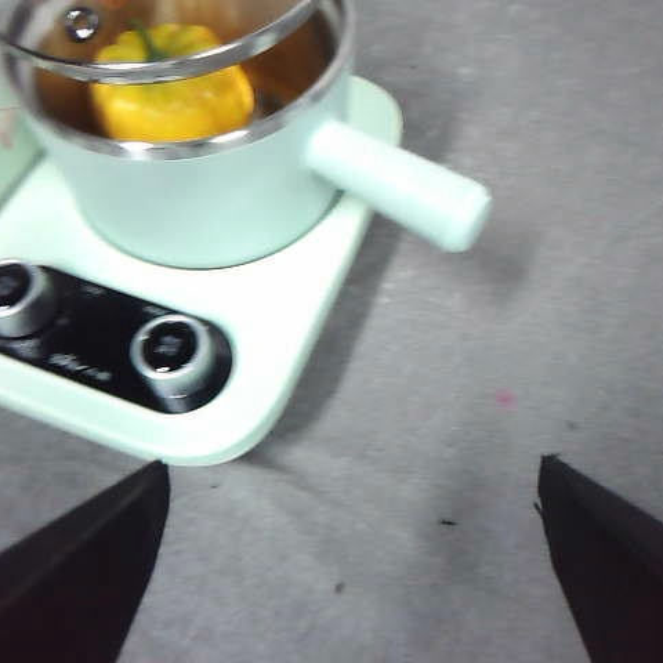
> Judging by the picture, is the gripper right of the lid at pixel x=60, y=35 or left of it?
right
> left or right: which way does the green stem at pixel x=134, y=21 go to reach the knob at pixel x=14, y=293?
left
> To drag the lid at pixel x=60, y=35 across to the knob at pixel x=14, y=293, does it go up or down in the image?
down
